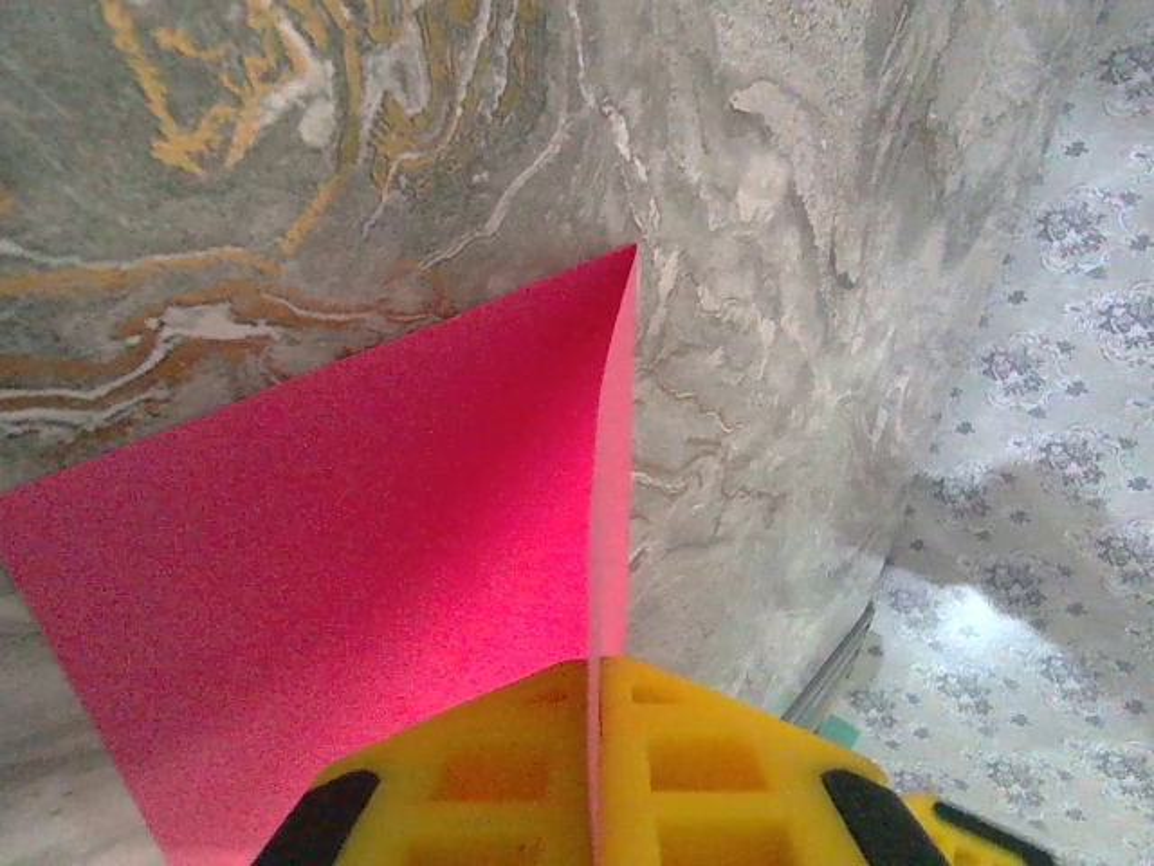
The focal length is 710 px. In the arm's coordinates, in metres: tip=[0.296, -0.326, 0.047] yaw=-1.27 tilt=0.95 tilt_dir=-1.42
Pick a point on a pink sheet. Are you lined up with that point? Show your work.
Pink sheet: at (282, 578)
Where the gripper would land if it went straight down: (454, 612)
Gap right in the image ≈ -0.022 m
Gap up in the image ≈ 0.021 m
Image right, in the arm's axes = (cos(yaw), sin(yaw)) = (cos(-1.27), sin(-1.27)) = (0.296, -0.955)
Image up, in the arm's axes = (-sin(yaw), cos(yaw)) = (0.955, 0.296)
Move = gap right × image right + gap up × image up = -0.022 × (0.296, -0.955) + 0.021 × (0.955, 0.296) = (0.014, 0.027) m
Goal = tip + move = (0.296, -0.326) + (0.014, 0.027) = (0.310, -0.299) m
Length of the move = √(0.014² + 0.027²) = 0.030 m
Lined up (within 0.02 m)? 0.030 ≥ 0.02, so no
